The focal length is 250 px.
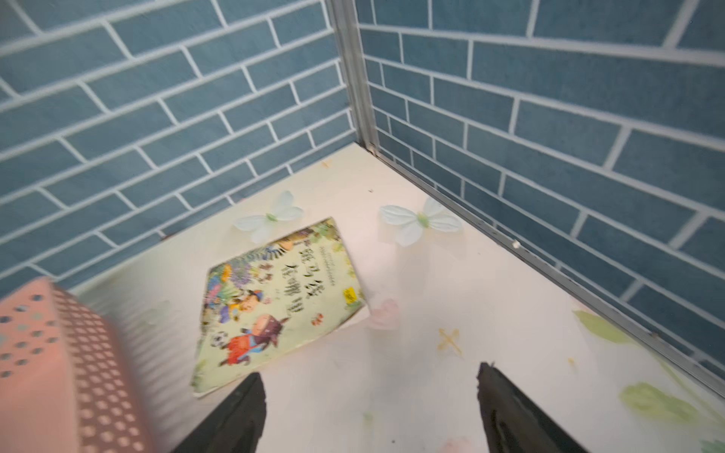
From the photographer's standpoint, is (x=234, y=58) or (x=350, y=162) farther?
(x=350, y=162)

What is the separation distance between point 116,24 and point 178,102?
8.8 centimetres

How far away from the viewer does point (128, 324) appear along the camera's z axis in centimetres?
33.9

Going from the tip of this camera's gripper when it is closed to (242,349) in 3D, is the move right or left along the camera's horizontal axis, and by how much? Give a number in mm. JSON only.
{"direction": "left", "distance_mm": 134}

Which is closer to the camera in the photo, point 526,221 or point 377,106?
point 526,221

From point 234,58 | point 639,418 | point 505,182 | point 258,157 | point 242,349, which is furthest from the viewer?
point 258,157

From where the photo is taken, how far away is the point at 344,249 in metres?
0.34

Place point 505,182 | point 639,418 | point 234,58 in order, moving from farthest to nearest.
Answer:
1. point 234,58
2. point 505,182
3. point 639,418

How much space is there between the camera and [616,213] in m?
0.23

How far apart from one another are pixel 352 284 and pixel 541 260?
0.804 feet

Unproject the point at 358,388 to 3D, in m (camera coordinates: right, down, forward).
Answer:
(-0.006, 0.131, 0.232)

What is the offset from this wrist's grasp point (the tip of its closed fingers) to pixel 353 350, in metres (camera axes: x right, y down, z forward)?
(-0.013, 0.057, 0.160)

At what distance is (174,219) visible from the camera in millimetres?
452

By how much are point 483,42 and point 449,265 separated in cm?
22.0

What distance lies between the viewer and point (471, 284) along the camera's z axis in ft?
0.91

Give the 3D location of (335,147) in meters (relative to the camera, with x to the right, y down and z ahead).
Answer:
(-0.061, -0.166, 0.514)

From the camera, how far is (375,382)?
23.3 centimetres

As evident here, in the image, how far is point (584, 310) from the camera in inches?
9.31

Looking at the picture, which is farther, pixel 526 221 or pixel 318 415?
pixel 526 221

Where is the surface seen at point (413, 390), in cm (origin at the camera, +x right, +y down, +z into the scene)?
(4.2, 12.7, 22.3)

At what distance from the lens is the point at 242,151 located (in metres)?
0.44

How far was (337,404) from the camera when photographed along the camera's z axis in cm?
22.6

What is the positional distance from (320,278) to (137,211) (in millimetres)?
350

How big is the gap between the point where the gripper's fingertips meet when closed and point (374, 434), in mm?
151

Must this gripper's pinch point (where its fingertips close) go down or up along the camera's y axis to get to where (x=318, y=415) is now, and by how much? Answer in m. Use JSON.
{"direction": "down", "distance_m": 0.098}

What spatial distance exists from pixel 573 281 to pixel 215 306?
43.8 centimetres

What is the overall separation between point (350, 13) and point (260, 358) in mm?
475
